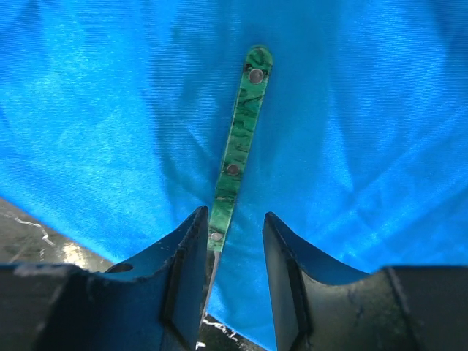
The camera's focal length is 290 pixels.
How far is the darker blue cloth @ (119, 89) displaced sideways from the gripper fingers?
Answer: left 50 mm
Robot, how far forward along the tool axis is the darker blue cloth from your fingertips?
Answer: 30 mm
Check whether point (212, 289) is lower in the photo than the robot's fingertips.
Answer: yes
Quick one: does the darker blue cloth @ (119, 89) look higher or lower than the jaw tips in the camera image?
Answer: higher
